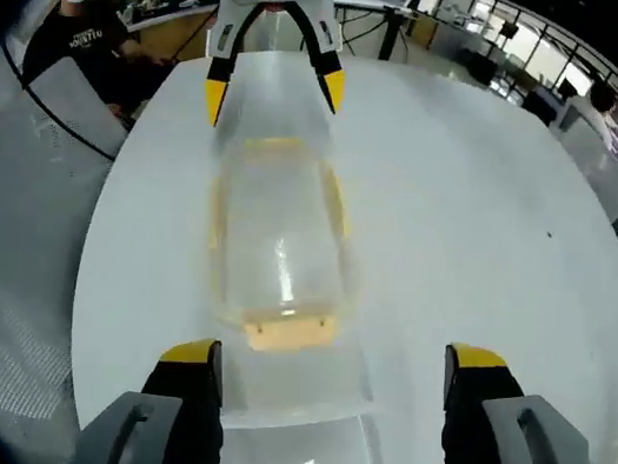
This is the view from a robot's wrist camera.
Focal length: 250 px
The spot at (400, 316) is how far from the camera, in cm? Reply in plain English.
The depth is 17.3cm.
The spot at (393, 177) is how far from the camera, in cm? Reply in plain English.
The depth is 25.2cm.
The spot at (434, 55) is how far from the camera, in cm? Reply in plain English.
The depth is 317.1cm.
